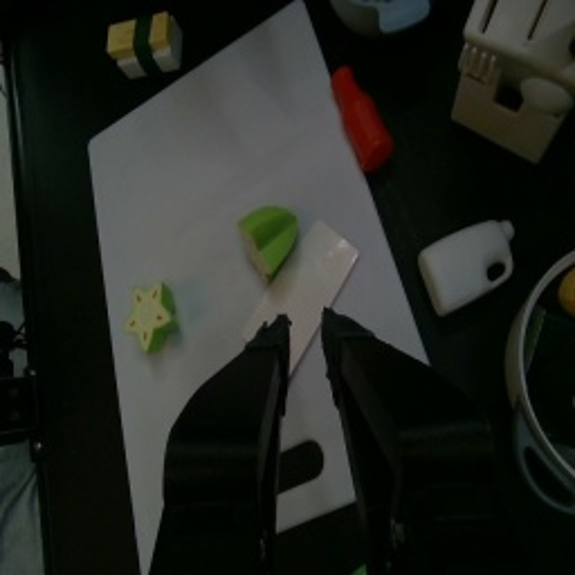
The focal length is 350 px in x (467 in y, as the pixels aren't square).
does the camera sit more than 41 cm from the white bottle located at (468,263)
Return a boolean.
false
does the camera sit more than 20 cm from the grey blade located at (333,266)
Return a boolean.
true
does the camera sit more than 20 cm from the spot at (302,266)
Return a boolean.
true
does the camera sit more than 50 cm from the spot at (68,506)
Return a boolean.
false
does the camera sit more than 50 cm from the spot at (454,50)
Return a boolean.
false
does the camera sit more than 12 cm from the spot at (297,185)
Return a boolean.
true
